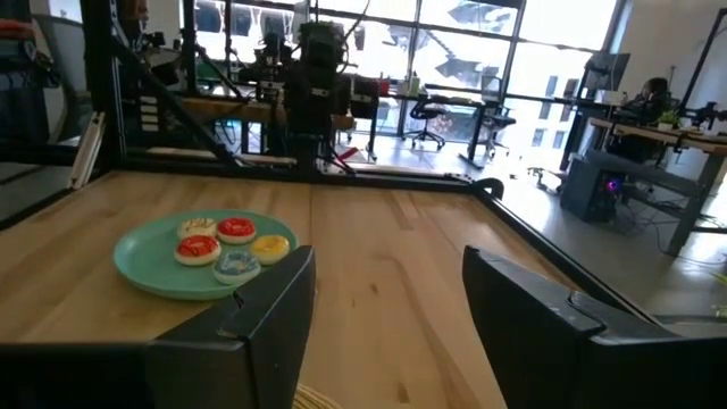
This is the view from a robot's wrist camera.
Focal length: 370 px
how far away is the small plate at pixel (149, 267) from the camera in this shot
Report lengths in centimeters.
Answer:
Its depth is about 39.8 cm.
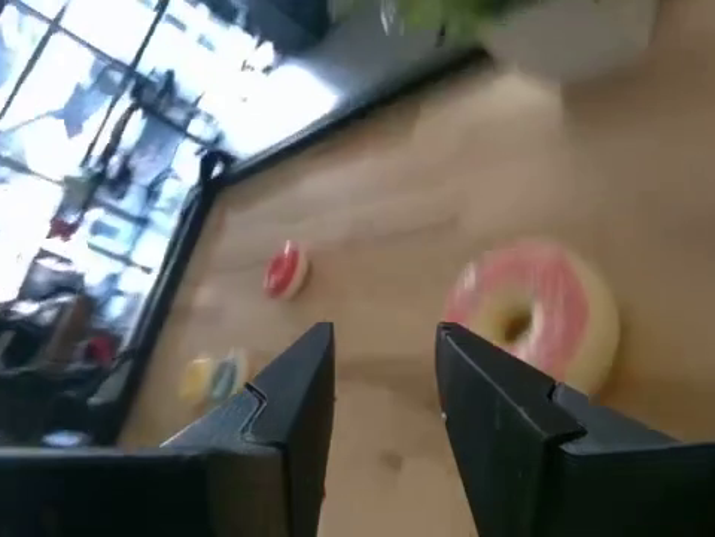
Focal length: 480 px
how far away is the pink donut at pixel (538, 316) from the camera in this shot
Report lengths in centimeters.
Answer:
Its depth is about 23.6 cm.
